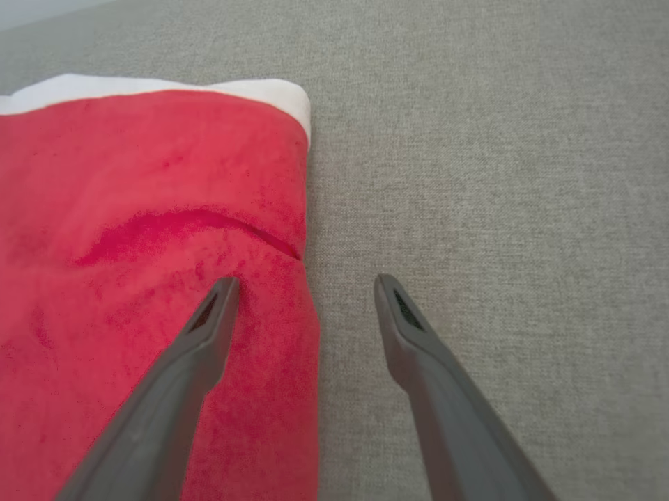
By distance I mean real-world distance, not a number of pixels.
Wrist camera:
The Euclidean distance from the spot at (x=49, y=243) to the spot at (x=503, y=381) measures 165 mm.
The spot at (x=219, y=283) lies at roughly 100 mm from the camera.
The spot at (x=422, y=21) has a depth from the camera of 190 mm.
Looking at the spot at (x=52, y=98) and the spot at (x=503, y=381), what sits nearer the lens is the spot at (x=503, y=381).
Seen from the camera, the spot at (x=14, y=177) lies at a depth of 127 mm.
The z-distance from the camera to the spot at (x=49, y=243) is 114 mm.
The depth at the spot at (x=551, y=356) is 116 mm.
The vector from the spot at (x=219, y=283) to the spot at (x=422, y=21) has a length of 178 mm.
